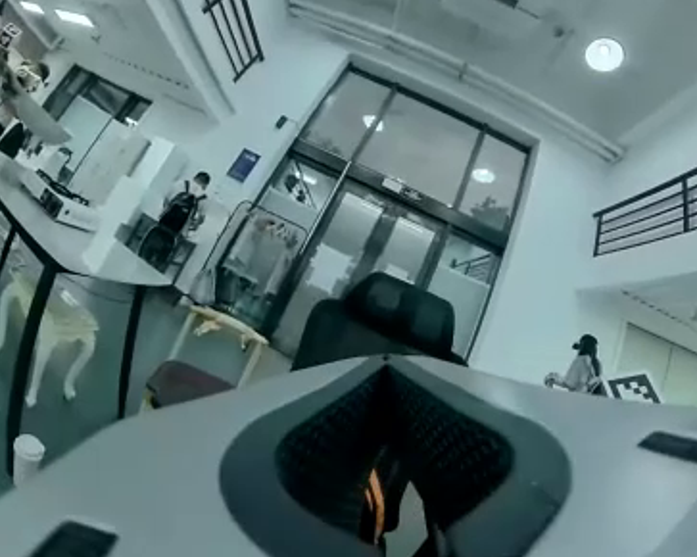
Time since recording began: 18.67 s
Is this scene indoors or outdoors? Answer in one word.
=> Indoors
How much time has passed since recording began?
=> 18.67 s have passed since recording began.
the depth at point (542, 225)? A rough figure will do.
=> approx. 361 centimeters
Please give distance of point (294, 169) from point (160, 37). A rough figure will do.
=> approx. 237 centimeters
For this image, determine the depth of the chair near (375, 317). A rough figure will do.
=> approx. 92 centimeters
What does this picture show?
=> A tilted, wide-angle view of a large indoor room with tables, chairs, a clothes rack, tall glass doors and a couple of people in the background.
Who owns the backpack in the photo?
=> The photo can't tell me who owns the backpack.
What's the distance from my viewpoint to point (555, 202)? A rough figure will do.
=> approx. 362 centimeters
